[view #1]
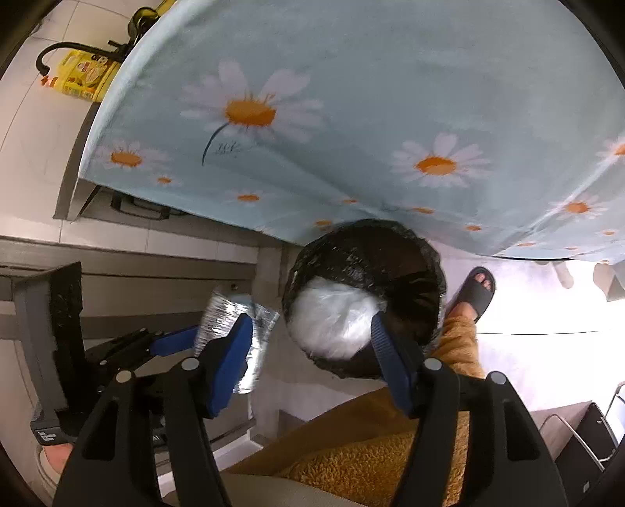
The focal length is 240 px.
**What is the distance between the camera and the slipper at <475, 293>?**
64.1 centimetres.

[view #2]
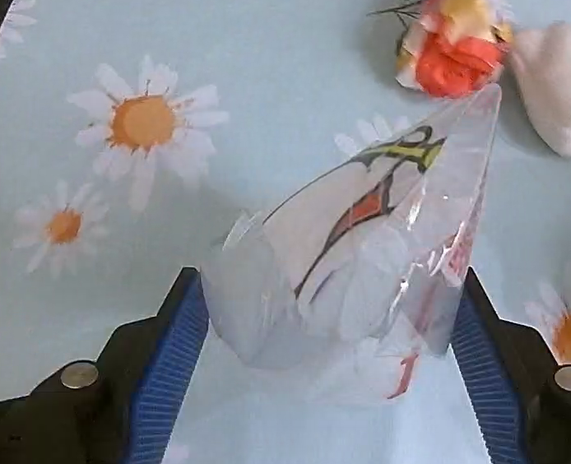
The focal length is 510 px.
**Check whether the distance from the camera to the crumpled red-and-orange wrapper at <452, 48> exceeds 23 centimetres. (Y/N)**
N.

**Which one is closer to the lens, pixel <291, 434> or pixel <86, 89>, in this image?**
Pixel <291, 434>.

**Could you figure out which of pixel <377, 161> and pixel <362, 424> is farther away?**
Pixel <362, 424>.

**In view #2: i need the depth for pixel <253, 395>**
16.6 centimetres.

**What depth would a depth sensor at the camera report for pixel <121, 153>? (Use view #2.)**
19.0 centimetres.

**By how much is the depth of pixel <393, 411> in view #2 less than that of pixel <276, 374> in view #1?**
87.2 centimetres.

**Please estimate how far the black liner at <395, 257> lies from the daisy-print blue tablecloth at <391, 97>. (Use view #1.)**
34.7 centimetres.

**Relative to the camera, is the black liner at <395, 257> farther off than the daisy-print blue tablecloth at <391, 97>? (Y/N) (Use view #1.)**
Y.

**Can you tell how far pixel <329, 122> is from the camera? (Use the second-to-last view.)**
8.9 centimetres.

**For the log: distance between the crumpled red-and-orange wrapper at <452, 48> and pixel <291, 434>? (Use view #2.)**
15.3 centimetres.

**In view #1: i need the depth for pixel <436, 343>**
28.5 centimetres.

